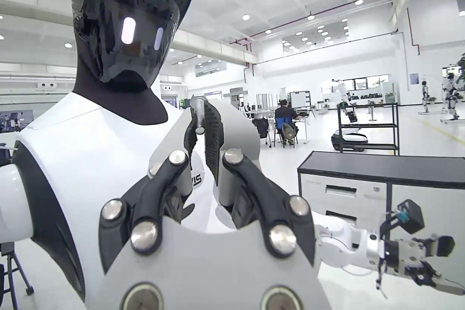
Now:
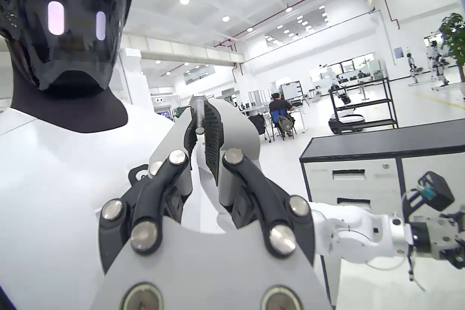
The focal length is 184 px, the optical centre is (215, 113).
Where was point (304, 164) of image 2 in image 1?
[301, 174]
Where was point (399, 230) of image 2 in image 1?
[374, 244]
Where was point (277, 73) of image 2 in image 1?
[288, 80]
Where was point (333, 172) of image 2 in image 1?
[326, 187]
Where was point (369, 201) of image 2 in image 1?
[355, 219]
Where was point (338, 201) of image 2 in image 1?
[327, 214]
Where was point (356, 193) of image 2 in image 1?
[345, 209]
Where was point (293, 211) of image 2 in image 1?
on the gripper
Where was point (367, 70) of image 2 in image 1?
[380, 91]
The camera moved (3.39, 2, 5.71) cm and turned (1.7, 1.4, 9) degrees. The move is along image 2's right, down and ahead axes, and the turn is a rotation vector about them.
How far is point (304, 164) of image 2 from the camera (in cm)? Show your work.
Same point in image 1: (301, 174)
Lens distortion: small
Without the rotation = (301, 174) rotated by (-1.7, -1.4, -9) degrees = (305, 165)
Parallax in x = 305 - 304 = 1 px, too small to triangulate
Estimated depth ≈ 81.2 cm
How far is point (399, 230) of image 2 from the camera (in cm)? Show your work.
Same point in image 1: (374, 244)
Lens distortion: too large to triangulate
Estimated depth ≈ 29.1 cm
